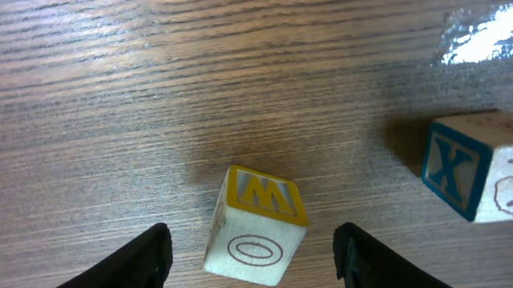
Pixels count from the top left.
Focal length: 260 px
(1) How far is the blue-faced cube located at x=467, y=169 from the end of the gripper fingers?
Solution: roughly 0.079 m
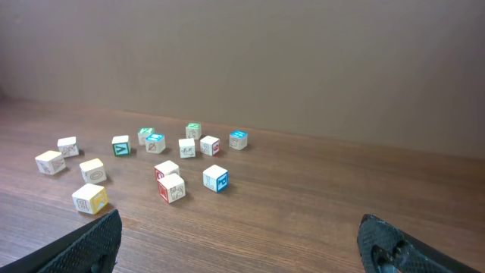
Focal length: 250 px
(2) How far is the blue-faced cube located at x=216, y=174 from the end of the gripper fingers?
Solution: roughly 0.306 m
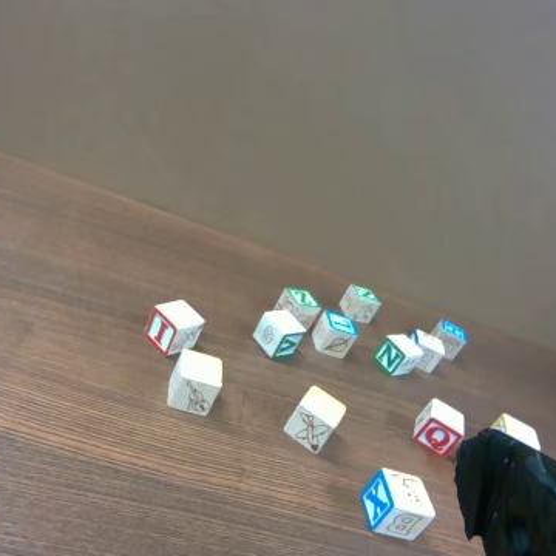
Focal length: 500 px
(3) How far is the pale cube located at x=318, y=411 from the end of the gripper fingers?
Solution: roughly 0.279 m
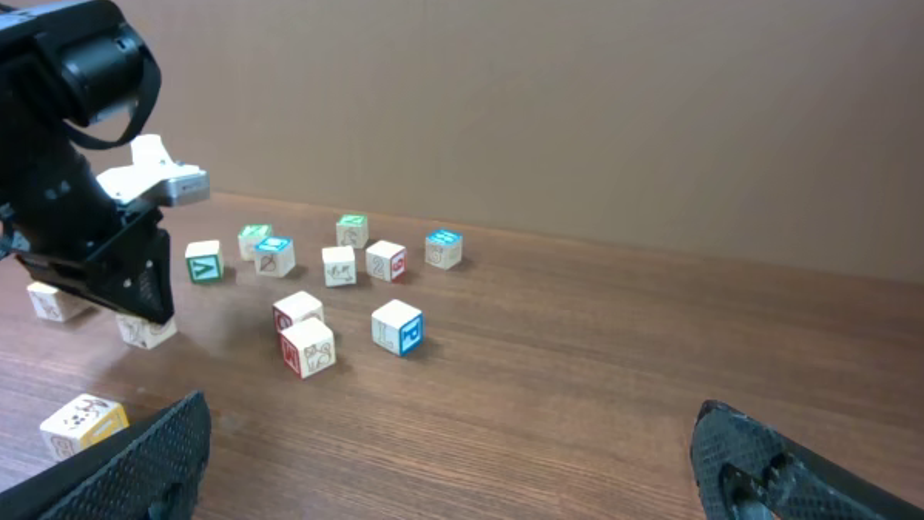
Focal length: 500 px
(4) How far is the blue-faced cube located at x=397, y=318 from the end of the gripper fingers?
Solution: roughly 0.308 m
